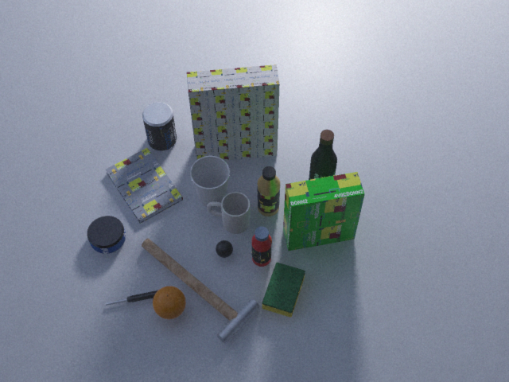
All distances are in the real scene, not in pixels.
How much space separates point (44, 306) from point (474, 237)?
3.248 ft

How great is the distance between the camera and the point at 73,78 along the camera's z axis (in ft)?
6.58

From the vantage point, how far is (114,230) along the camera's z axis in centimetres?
172.1

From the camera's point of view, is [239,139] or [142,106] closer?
[239,139]

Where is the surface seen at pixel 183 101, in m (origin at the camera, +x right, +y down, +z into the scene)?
(-0.186, -0.234, 1.963)

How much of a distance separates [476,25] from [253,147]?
0.77 meters

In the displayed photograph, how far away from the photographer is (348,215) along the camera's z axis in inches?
64.56

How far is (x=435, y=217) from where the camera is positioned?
1.77 metres

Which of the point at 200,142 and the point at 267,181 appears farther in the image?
the point at 200,142

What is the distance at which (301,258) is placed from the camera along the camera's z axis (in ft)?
5.64

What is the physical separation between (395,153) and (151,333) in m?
0.74

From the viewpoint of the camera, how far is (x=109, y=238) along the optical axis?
5.612 ft

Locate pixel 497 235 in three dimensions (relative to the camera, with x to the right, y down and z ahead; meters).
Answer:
(0.566, 0.103, 1.750)

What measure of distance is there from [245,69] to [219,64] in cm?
38.4

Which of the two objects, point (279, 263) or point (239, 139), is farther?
point (239, 139)

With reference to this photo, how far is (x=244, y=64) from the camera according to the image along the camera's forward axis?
2028mm

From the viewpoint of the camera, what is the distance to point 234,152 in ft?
6.03
